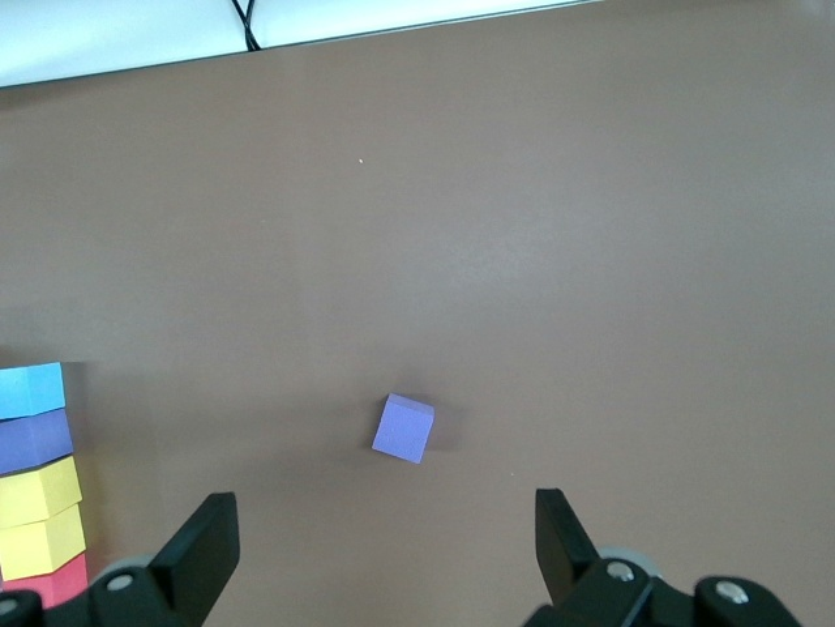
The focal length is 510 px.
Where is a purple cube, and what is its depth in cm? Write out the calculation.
Pixel: (403, 427)
Edges: (395, 456), (413, 399)
Span in pixels = √((413 − 395)² + (456 − 399)²) = 60 px
Real span ≈ 7.2 cm
Distance = focal length × real span ÷ span in pixels = 510 × 7.2 ÷ 60 = 61.2 cm
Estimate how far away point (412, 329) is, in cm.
65.4
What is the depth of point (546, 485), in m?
0.653
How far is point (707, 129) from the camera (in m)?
0.643
